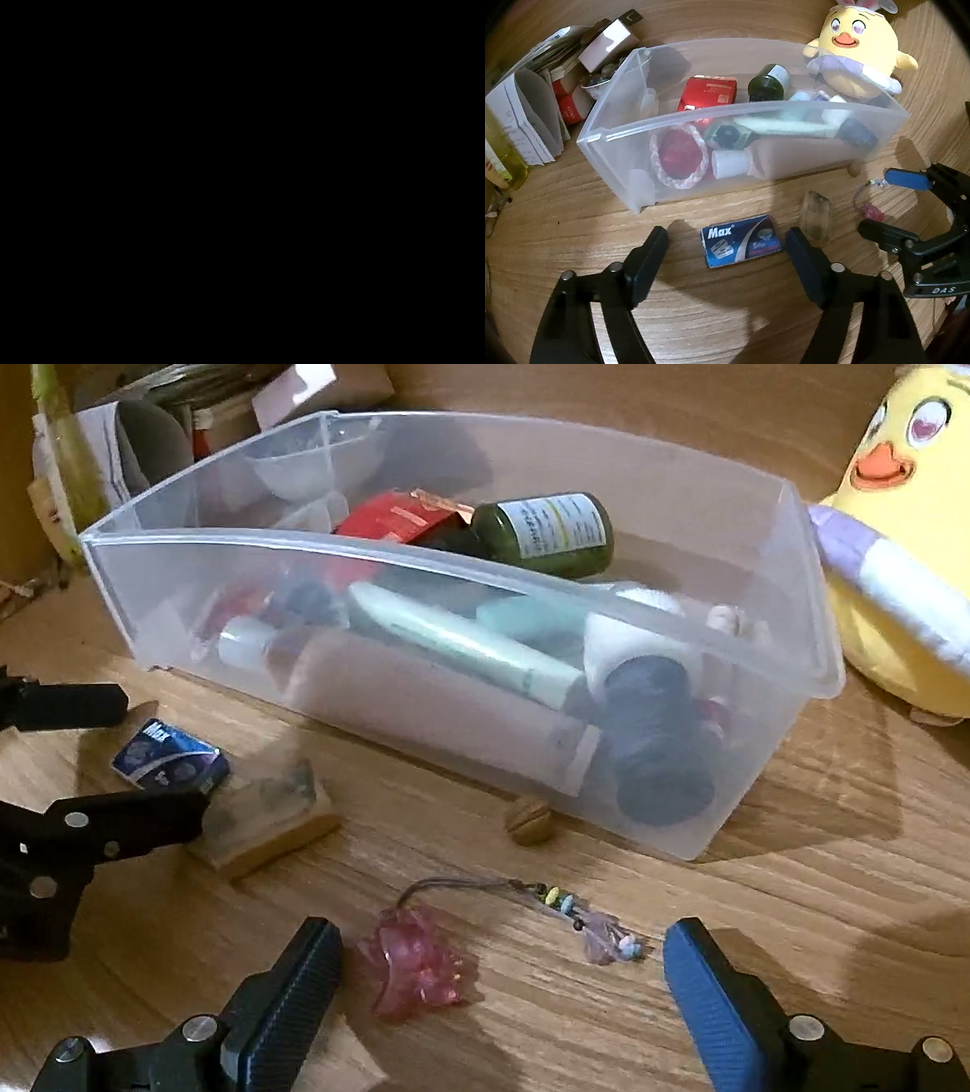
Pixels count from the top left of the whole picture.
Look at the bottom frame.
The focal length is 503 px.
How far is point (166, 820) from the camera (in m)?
0.125
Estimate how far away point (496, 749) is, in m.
0.136
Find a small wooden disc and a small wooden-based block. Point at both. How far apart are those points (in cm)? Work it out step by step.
Small wooden disc: pixel (530, 820), depth ≈ 13.8 cm
Small wooden-based block: pixel (271, 811), depth ≈ 13.6 cm
Difference in the image plane ≈ 7.4 cm
Depth difference = 13.8 - 13.6 = 0.2 cm
Straight-line distance = √(difference in the image plane² + depth difference²) = √(7.4² + 0.2²) = 7.4 cm
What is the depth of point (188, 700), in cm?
17.9
